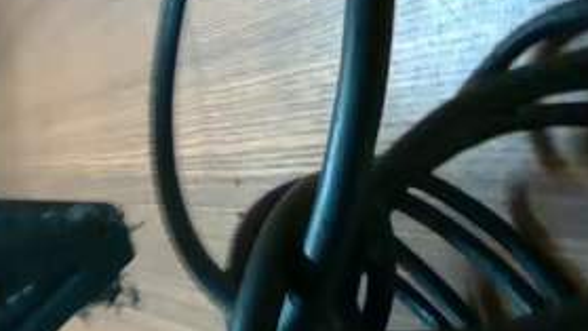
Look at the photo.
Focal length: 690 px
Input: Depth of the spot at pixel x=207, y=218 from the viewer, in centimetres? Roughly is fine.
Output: 32 centimetres
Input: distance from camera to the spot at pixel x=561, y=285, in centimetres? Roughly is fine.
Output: 17 centimetres
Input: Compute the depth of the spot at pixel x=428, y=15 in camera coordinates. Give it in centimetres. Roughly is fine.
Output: 20 centimetres
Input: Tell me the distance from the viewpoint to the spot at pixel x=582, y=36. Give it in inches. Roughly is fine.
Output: 6 inches
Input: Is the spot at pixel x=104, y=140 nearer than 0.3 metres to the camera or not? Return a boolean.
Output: false
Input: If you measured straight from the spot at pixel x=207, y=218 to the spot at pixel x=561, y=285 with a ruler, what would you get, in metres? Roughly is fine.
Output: 0.19 metres
